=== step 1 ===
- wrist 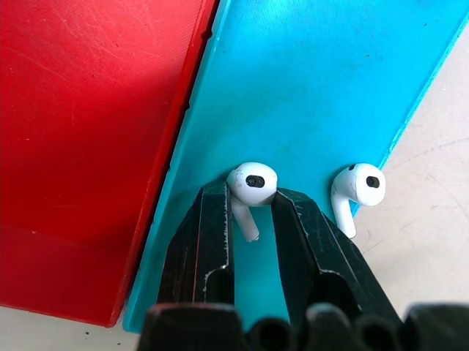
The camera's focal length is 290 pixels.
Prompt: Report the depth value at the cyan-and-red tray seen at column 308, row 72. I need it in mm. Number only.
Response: 98

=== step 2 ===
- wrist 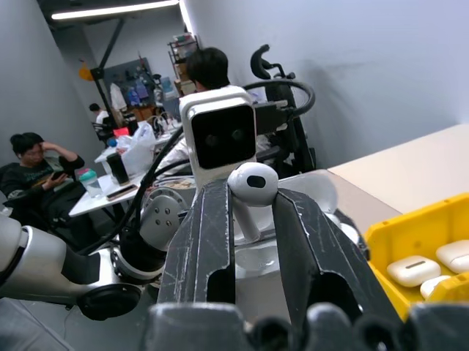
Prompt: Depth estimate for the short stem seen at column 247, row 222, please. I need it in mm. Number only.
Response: 140

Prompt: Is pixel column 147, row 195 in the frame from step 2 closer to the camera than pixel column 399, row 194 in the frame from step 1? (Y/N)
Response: N

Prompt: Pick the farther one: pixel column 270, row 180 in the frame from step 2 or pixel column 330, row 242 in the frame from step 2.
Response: pixel column 270, row 180 in the frame from step 2

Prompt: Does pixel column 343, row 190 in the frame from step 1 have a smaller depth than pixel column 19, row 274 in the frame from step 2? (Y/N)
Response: Y

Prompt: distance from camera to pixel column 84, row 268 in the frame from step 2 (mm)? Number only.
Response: 306

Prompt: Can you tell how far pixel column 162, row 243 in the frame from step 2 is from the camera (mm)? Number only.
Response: 284

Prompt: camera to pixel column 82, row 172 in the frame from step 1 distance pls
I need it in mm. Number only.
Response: 107

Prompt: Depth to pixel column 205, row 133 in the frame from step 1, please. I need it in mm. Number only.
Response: 97

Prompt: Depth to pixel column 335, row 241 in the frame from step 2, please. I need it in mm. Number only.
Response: 67

